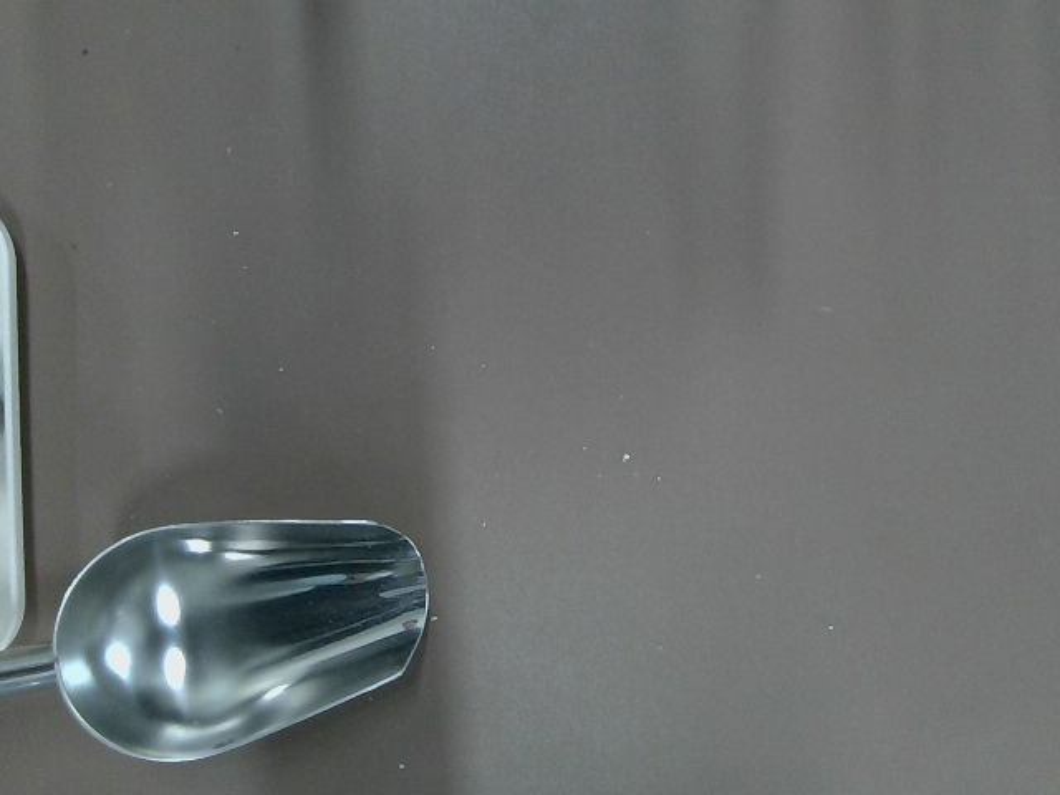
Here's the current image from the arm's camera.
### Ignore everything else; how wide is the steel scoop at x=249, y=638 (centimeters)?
9.3 centimeters

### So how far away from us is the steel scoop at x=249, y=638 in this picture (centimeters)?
33.7 centimeters

